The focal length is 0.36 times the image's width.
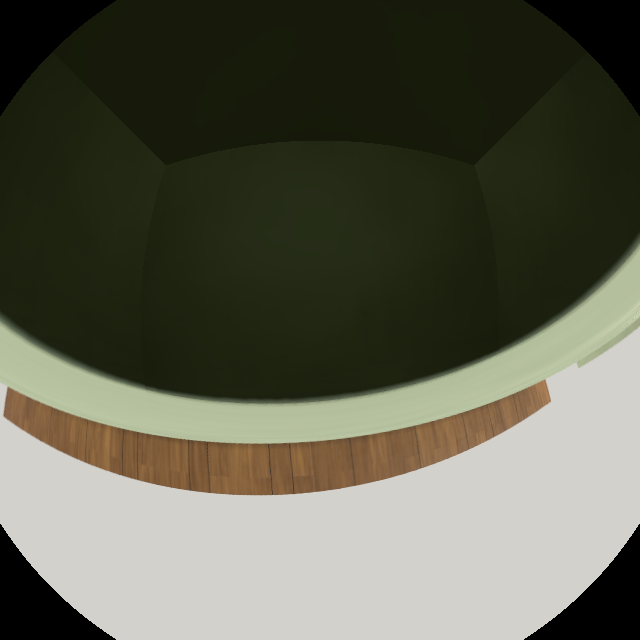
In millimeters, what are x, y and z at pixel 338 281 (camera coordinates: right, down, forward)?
(21, -43, 254)

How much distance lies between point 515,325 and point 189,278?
0.69 metres

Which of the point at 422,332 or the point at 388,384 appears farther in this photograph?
the point at 388,384

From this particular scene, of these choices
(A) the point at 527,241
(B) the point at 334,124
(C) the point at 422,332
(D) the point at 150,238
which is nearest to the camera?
(B) the point at 334,124

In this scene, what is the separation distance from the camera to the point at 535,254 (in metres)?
0.22

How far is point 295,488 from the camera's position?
3.673 ft

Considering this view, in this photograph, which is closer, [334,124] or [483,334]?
[334,124]

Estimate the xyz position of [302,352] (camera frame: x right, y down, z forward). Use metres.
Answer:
(-0.033, 0.060, 0.421)

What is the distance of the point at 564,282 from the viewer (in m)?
0.28

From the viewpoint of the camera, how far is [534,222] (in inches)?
6.74

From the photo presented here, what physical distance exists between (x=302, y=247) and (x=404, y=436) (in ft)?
5.34

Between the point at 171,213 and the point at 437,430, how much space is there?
1.93 m

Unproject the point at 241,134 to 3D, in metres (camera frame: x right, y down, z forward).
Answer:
(-0.051, -0.121, 0.108)

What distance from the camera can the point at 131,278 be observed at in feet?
0.66

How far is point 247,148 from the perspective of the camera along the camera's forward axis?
0.388 ft

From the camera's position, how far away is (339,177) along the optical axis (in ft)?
0.48

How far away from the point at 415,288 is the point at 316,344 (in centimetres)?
19.5

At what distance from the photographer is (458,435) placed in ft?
4.81

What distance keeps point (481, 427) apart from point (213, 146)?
234.0cm

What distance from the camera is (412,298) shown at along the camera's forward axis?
0.30 metres

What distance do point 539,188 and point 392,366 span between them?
508 mm

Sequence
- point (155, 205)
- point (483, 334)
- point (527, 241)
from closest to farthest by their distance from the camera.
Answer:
point (155, 205) → point (527, 241) → point (483, 334)
